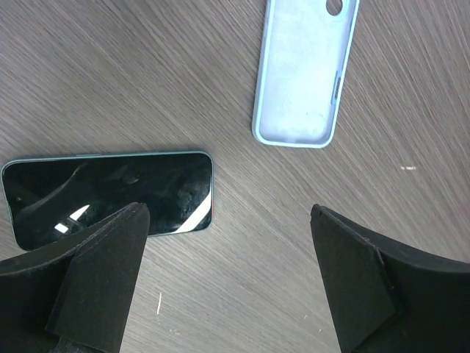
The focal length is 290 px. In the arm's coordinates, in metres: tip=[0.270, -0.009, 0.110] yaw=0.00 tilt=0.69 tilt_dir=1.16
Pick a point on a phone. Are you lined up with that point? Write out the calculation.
Phone: pixel (110, 194)
Going straight down, the gripper lands at: (194, 173)
Offset right in the picture ≈ -0.064 m
Offset up in the picture ≈ -0.012 m
Picture right, in the arm's axes = (cos(yaw), sin(yaw)) = (cos(0.00), sin(0.00)) = (1.000, 0.000)
Picture up, in the arm's axes = (-sin(yaw), cos(yaw)) = (0.000, 1.000)
Move = offset right × picture right + offset up × picture up = -0.064 × (1.000, 0.000) + (-0.012) × (0.000, 1.000) = (-0.064, -0.012) m
New position = tip + move = (0.270, -0.009) + (-0.064, -0.012) = (0.206, -0.021) m
Distance to move = √((-0.064)² + (-0.012)²) = 0.065 m
Lined up (within 0.02 m)? 0.065 ≥ 0.02, so no
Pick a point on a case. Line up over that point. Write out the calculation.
Case: pixel (307, 70)
Going straight down, the gripper lands at: (194, 173)
Offset right in the picture ≈ 0.099 m
Offset up in the picture ≈ 0.083 m
Picture right, in the arm's axes = (cos(yaw), sin(yaw)) = (cos(0.00), sin(0.00)) = (1.000, 0.000)
Picture up, in the arm's axes = (-sin(yaw), cos(yaw)) = (0.000, 1.000)
Move = offset right × picture right + offset up × picture up = 0.099 × (1.000, 0.000) + 0.083 × (0.000, 1.000) = (0.099, 0.083) m
New position = tip + move = (0.270, -0.009) + (0.099, 0.083) = (0.369, 0.074) m
Distance to move = √(0.099² + 0.083²) = 0.129 m
Lined up before the move (within 0.02 m)? 0.129 ≥ 0.02, so no
